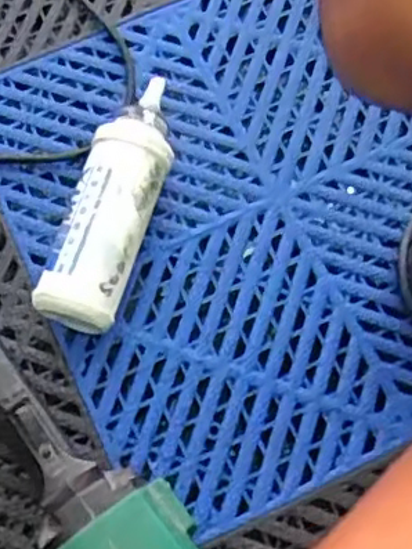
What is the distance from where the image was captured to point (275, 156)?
26.50 inches

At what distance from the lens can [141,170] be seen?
0.594m

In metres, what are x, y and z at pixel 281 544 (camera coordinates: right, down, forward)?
(0.048, 0.177, 0.580)

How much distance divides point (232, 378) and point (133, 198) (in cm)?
14.6

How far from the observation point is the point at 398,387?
0.619 metres

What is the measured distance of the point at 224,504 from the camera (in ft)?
1.926

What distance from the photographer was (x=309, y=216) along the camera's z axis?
65.5 centimetres

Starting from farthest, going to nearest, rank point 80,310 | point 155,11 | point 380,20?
1. point 155,11
2. point 80,310
3. point 380,20

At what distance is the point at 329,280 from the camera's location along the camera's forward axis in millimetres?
642

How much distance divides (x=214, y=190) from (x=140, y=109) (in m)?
0.089

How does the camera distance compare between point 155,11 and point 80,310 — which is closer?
point 80,310

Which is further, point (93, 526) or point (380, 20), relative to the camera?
point (93, 526)

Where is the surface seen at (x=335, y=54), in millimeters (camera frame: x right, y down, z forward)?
(50, -86, 330)

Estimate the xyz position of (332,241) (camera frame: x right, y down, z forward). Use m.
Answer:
(0.094, -0.026, 0.652)

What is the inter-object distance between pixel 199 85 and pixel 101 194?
6.14 inches

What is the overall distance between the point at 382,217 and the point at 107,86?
0.244m

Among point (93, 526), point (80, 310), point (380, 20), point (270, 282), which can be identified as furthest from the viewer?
point (270, 282)

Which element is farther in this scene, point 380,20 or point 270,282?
point 270,282

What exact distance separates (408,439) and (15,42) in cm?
43.8

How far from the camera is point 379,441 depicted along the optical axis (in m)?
0.608

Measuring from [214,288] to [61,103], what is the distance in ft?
0.654

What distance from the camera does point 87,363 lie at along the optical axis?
2.002 feet

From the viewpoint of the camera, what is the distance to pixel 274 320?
631 millimetres
